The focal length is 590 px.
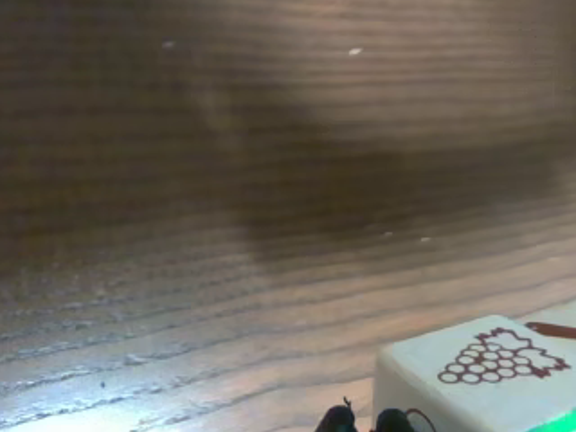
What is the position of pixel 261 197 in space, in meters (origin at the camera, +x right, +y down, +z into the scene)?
(-0.006, -0.005, 0.151)

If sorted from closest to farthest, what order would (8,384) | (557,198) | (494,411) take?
(494,411), (8,384), (557,198)

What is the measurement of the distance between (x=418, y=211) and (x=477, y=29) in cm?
6.1

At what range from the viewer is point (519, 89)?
0.190m

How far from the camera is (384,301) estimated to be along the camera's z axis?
0.556 feet

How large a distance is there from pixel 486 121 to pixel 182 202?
0.102m

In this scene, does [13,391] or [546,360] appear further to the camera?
[13,391]

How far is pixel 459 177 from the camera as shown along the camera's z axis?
0.592ft

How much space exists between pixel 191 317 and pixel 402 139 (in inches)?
3.05

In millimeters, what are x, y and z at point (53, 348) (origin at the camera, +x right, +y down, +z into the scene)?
(-50, 29, 132)

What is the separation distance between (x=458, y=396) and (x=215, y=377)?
7.9 cm

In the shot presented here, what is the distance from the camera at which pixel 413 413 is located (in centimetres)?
8.9

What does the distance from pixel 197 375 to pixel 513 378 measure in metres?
0.083

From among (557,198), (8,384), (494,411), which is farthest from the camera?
(557,198)

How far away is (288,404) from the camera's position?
0.516 feet

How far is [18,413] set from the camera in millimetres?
130

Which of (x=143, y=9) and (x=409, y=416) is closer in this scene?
(x=409, y=416)

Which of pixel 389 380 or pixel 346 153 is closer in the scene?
pixel 389 380

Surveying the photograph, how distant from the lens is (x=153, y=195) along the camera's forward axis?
0.458 ft

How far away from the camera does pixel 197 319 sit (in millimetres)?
146

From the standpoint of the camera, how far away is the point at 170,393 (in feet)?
0.470

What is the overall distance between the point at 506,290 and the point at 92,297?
0.430 feet

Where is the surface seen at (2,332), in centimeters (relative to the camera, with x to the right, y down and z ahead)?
(-5.8, 2.4, 12.8)
